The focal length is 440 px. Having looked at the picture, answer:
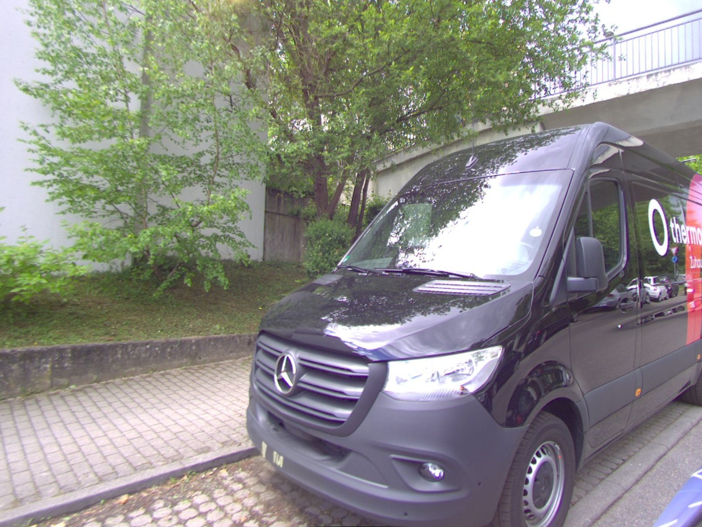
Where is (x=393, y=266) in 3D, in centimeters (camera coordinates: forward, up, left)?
(297, -2, -29)

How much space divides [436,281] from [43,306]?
5606mm

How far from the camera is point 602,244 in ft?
8.23

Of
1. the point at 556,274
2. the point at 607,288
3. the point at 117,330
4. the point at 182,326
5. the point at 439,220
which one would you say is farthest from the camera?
the point at 182,326

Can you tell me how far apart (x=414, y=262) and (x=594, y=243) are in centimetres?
105

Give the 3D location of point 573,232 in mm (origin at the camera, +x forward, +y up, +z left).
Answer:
(2512, 172, -1301)

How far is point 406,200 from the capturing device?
396 cm

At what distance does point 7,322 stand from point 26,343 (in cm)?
63

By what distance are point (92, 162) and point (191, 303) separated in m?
2.41

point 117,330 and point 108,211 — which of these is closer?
point 117,330

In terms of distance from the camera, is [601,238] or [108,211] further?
[108,211]

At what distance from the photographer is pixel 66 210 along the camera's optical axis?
6.34 m

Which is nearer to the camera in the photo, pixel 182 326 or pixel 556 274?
pixel 556 274

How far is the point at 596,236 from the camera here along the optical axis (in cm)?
273

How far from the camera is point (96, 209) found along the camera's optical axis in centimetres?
659

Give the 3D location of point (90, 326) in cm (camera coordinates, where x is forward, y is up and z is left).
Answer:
(551, -76, 325)

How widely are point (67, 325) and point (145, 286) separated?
1.91 m

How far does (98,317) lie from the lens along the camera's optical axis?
582 centimetres

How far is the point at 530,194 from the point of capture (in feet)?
12.7

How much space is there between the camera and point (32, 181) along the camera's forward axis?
704cm

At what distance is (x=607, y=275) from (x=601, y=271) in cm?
11

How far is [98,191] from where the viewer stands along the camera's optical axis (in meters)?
7.16

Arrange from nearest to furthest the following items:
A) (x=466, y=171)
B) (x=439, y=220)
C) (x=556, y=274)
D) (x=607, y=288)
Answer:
(x=556, y=274) → (x=607, y=288) → (x=466, y=171) → (x=439, y=220)
